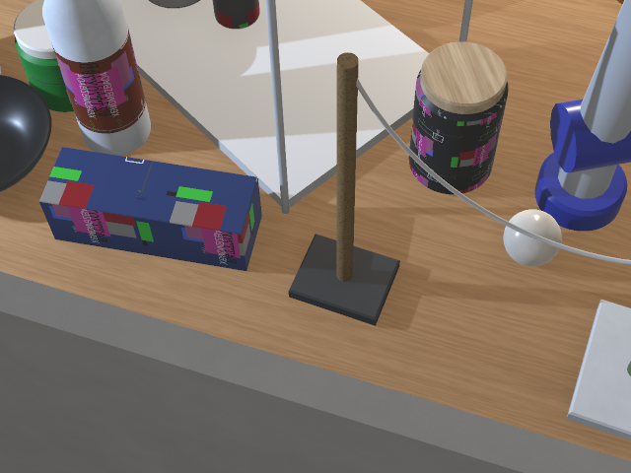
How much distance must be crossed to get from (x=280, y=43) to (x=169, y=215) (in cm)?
29.5

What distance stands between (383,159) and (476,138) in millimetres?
139

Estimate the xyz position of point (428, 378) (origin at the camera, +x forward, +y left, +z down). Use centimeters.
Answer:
(98.3, -10.7, 13.4)

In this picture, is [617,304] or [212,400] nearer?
[212,400]

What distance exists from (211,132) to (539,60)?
0.39 metres

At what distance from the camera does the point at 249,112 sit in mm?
1141

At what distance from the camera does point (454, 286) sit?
103.7 cm

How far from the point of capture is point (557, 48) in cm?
120.5

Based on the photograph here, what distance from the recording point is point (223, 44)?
1196 millimetres

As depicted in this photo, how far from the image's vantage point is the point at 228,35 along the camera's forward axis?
1203 mm

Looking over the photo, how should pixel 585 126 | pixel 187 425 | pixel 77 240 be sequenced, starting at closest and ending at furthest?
1. pixel 187 425
2. pixel 585 126
3. pixel 77 240

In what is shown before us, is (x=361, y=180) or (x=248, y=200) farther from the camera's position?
(x=361, y=180)

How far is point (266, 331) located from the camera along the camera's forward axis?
1.01m

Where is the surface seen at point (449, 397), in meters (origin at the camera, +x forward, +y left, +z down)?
(0.972, -0.125, 0.150)

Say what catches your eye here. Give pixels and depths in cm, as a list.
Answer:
- box [153,208]: 100.8 cm
- ball [528,246]: 100.7 cm

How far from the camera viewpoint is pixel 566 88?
1.17m

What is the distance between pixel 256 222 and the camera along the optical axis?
1.06 m

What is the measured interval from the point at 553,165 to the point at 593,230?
0.08m
